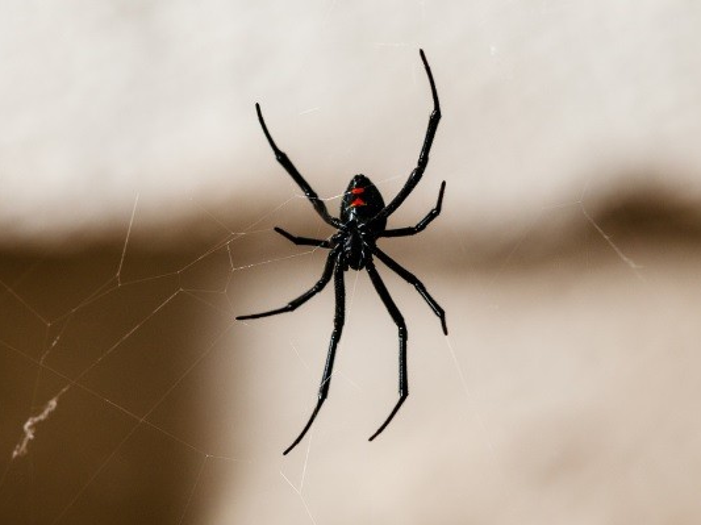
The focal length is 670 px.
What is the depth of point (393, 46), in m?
0.089
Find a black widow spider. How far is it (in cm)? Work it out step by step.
Position in the image: (358, 251)
Edge pixels: (287, 453), (421, 50)
Size in the image = √((421 - 287)² + (453 - 50)²) = 425 px
Physical size ≈ 4.0 cm
Depth = focal length × physical size / size in the image = 670 × 4.0 / 425 = 6.3 cm
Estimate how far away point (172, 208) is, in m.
0.087
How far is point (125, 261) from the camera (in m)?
0.086
